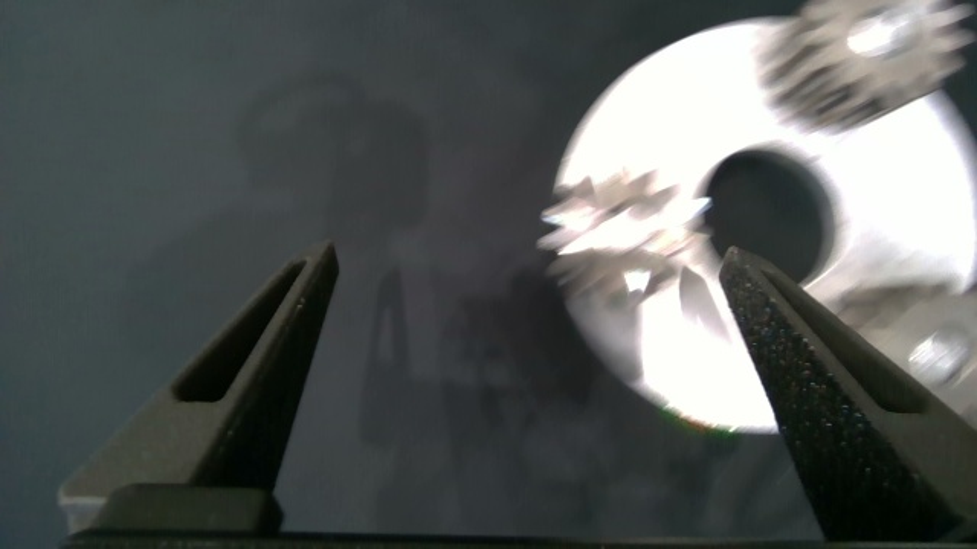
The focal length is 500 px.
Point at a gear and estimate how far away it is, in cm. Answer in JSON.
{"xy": [626, 223], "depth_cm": 17.0}
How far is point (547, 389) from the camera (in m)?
0.177
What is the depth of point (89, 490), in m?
0.061
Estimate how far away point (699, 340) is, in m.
0.168
